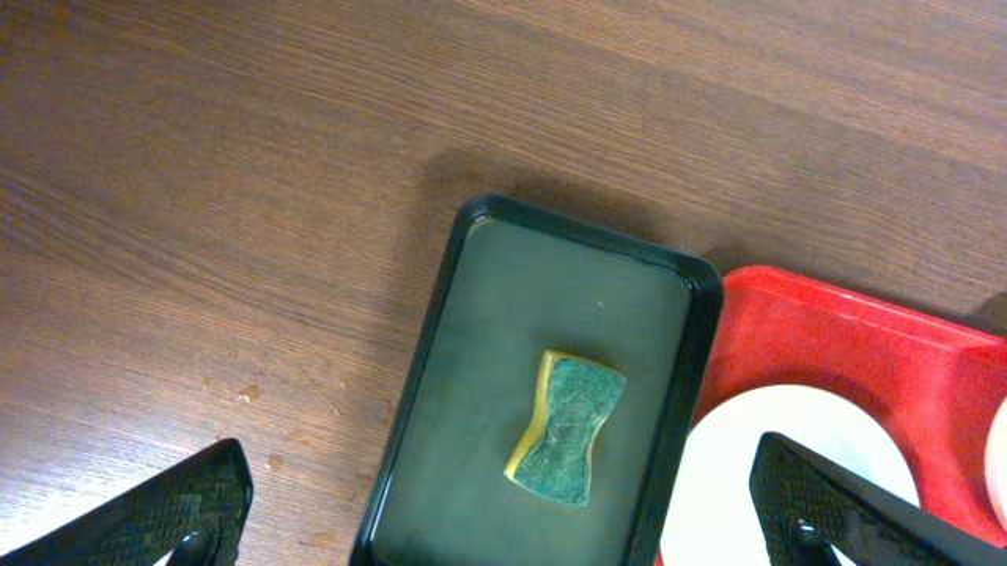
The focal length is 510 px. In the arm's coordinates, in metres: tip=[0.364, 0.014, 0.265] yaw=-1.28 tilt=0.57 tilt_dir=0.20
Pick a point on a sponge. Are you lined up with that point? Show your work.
Sponge: at (578, 392)
Where the gripper would land: (480, 372)
Gap right in the picture ≈ 0.066 m
Gap up in the picture ≈ -0.011 m
Picture right, in the arm's axes = (cos(yaw), sin(yaw)) = (cos(-1.28), sin(-1.28)) = (0.287, -0.958)
Picture up, in the arm's axes = (-sin(yaw), cos(yaw)) = (0.958, 0.287)
Move = gap right × picture right + gap up × picture up = 0.066 × (0.287, -0.958) + (-0.011) × (0.958, 0.287) = (0.008, -0.066) m
Goal = tip + move = (0.364, 0.014) + (0.008, -0.066) = (0.372, -0.052) m
Distance to move = √(0.008² + (-0.066)²) = 0.066 m
Lined up (within 0.02 m)? 0.066 ≥ 0.02, so no
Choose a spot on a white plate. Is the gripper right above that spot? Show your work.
White plate: at (711, 535)
Where the gripper would land: (480, 372)
Gap right in the picture ≈ 0.168 m
Gap up in the picture ≈ -0.115 m
Picture right, in the arm's axes = (cos(yaw), sin(yaw)) = (cos(-1.28), sin(-1.28)) = (0.287, -0.958)
Picture up, in the arm's axes = (-sin(yaw), cos(yaw)) = (0.958, 0.287)
Move = gap right × picture right + gap up × picture up = 0.168 × (0.287, -0.958) + (-0.115) × (0.958, 0.287) = (-0.062, -0.194) m
Goal = tip + move = (0.364, 0.014) + (-0.062, -0.194) = (0.302, -0.180) m
Distance to move = √((-0.062)² + (-0.194)²) = 0.204 m
Lined up (within 0.02 m)? 0.204 ≥ 0.02, so no
